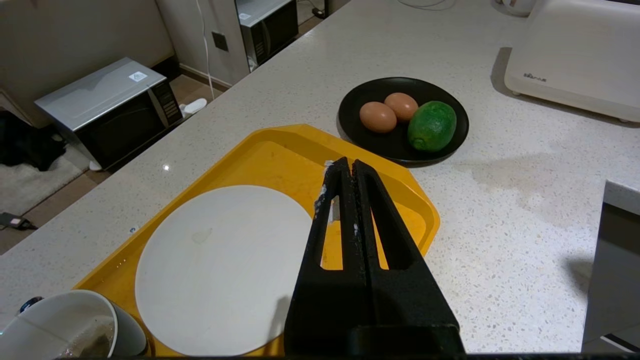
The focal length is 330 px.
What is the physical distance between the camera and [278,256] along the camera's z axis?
1.243 feet

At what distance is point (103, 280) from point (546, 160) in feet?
1.997

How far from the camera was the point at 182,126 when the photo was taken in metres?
0.522

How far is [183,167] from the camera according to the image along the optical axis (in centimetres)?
47.1

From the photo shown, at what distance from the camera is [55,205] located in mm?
1532

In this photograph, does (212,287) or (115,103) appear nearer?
(212,287)

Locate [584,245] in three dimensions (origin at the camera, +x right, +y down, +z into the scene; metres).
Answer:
(0.320, 0.075, 0.386)

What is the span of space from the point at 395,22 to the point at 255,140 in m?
0.493

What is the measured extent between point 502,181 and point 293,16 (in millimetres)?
2138

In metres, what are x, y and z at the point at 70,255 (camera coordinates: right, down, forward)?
(-0.303, 0.088, 0.385)

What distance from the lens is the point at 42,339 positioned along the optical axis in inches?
10.51

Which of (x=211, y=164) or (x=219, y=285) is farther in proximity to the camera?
(x=211, y=164)

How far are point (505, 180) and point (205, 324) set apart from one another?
425 millimetres

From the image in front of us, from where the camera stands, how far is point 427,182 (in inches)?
17.80

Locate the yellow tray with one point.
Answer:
[280,150]

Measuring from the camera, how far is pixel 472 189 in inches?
17.40

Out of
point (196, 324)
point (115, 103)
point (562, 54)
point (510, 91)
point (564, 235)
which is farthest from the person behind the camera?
point (115, 103)

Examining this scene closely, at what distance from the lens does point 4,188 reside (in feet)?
5.249
